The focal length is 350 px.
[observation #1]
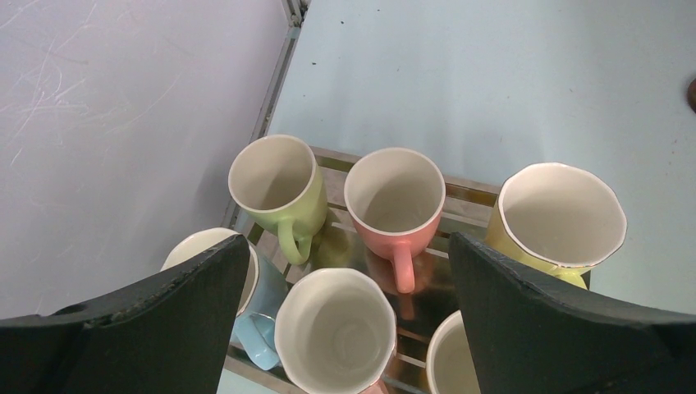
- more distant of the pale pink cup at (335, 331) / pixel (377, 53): pixel (377, 53)
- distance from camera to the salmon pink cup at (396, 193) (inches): 14
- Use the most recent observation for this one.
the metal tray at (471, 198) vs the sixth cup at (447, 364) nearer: sixth cup
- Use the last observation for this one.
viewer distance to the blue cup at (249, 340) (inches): 10
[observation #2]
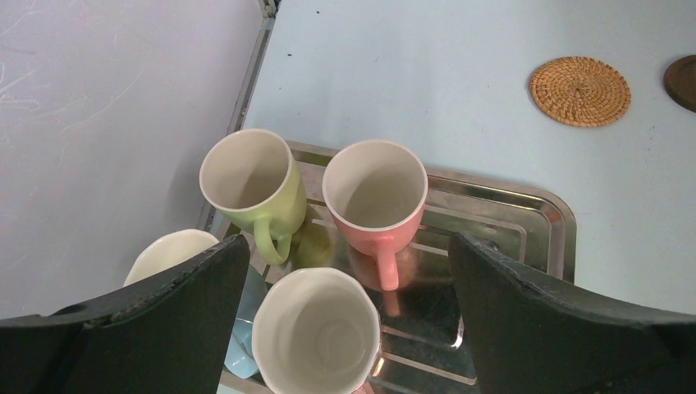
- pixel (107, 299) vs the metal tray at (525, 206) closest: pixel (107, 299)
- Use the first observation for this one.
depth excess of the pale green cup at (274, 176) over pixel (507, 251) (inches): 4
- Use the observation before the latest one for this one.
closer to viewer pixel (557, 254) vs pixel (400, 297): pixel (557, 254)
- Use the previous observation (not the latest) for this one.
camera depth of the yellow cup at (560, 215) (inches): 11
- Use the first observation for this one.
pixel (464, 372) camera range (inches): 12
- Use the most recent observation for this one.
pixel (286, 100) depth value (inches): 18
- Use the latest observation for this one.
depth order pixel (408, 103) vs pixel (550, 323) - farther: pixel (408, 103)
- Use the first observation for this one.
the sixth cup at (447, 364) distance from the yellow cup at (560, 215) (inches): 6
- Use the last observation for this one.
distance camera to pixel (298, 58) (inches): 20
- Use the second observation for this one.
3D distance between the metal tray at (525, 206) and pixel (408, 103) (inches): 7
